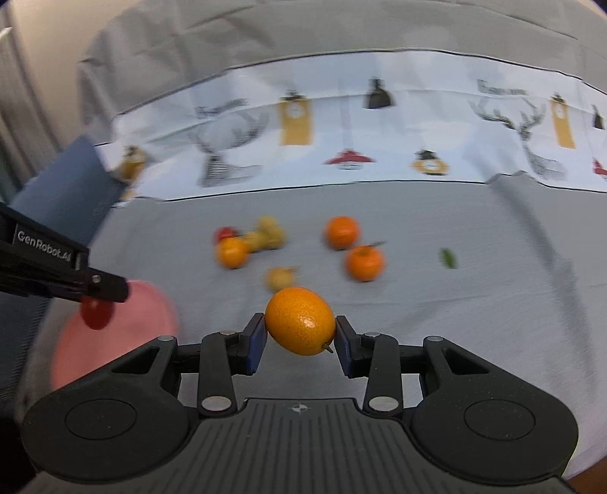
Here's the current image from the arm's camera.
required jaw opening for the small oval orange fruit at column 299, row 321: 0.035 metres.
the small oval orange fruit at column 299, row 321 depth: 0.124 metres.
